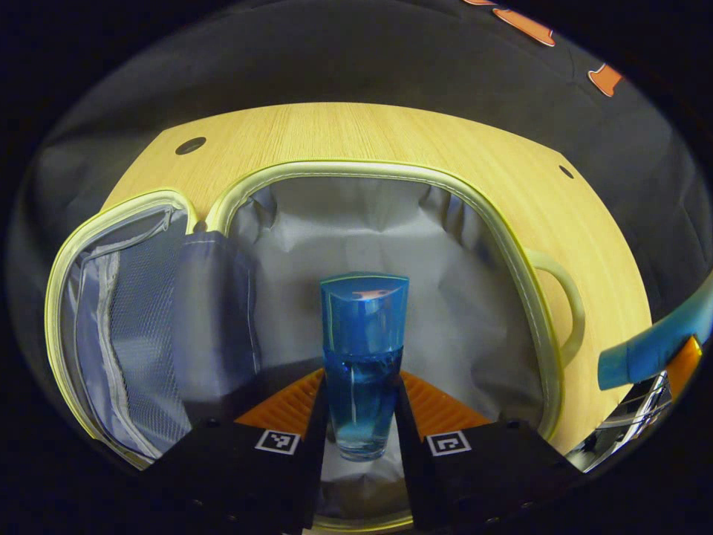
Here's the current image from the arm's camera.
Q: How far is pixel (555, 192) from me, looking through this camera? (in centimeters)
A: The camera is 35.7 cm from pixel (555, 192).
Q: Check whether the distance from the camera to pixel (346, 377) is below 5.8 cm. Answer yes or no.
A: No
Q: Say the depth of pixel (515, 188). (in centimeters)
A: Approximately 32.9 cm.
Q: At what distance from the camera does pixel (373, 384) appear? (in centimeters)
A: Around 10.8 cm.
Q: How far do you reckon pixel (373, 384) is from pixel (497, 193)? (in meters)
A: The distance is about 0.357 m.
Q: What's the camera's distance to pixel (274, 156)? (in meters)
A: Approximately 0.295 m.
